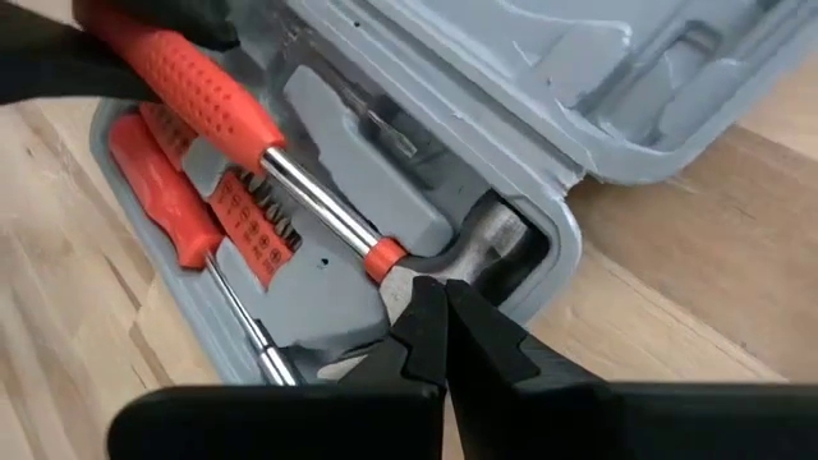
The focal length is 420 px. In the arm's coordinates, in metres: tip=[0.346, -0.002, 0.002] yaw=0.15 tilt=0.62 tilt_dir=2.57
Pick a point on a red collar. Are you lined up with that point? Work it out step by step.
Red collar: pixel (382, 261)
Where the gripper would land if lowered straight down: (469, 297)
Gap right in the picture: about -0.017 m
Gap up in the picture: about 0.011 m
Picture right, in the arm's axes = (cos(yaw), sin(yaw)) = (cos(0.15), sin(0.15)) = (0.989, 0.149)
Picture up, in the arm's axes = (-sin(yaw), cos(yaw)) = (-0.149, 0.989)
Move = gap right * picture right + gap up * picture up = -0.017 * (0.989, 0.149) + 0.011 * (-0.149, 0.989) = (-0.018, 0.008) m
Goal = tip + move = (0.346, -0.002) + (-0.018, 0.008) = (0.328, 0.006) m
Distance to move = sqrt((-0.018)^2 + 0.008^2) = 0.01970 m
Lined up (within 0.02 m)? 0.01970 < 0.02, so yes
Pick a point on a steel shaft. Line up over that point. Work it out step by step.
Steel shaft: pixel (320, 203)
Where the gripper would land if lowered straight down: (469, 297)
Gap right in the picture: about -0.036 m
Gap up in the picture: about 0.027 m
Picture right, in the arm's axes = (cos(yaw), sin(yaw)) = (cos(0.15), sin(0.15)) = (0.989, 0.149)
Picture up, in the arm's axes = (-sin(yaw), cos(yaw)) = (-0.149, 0.989)
Move = gap right * picture right + gap up * picture up = -0.036 * (0.989, 0.149) + 0.027 * (-0.149, 0.989) = (-0.040, 0.021) m
Goal = tip + move = (0.346, -0.002) + (-0.040, 0.021) = (0.306, 0.019) m
Distance to move = sqrt((-0.040)^2 + 0.021^2) = 0.045 m
Lined up to begin with (within 0.02 m)? 0.045 >= 0.02, so no
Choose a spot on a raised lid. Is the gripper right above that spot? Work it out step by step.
Raised lid: pixel (639, 77)
Where the gripper would land if lowered straight down: (469, 297)
Gap right in the picture: about 0.045 m
Gap up in the picture: about 0.054 m
Picture right, in the arm's axes = (cos(yaw), sin(yaw)) = (cos(0.15), sin(0.15)) = (0.989, 0.149)
Picture up, in the arm's axes = (-sin(yaw), cos(yaw)) = (-0.149, 0.989)
Move = gap right * picture right + gap up * picture up = 0.045 * (0.989, 0.149) + 0.054 * (-0.149, 0.989) = (0.036, 0.060) m
Goal = tip + move = (0.346, -0.002) + (0.036, 0.060) = (0.382, 0.058) m
Distance to move = sqrt(0.036^2 + 0.060^2) = 0.070 m
Lined up (within 0.02 m)? 0.070 >= 0.02, so no
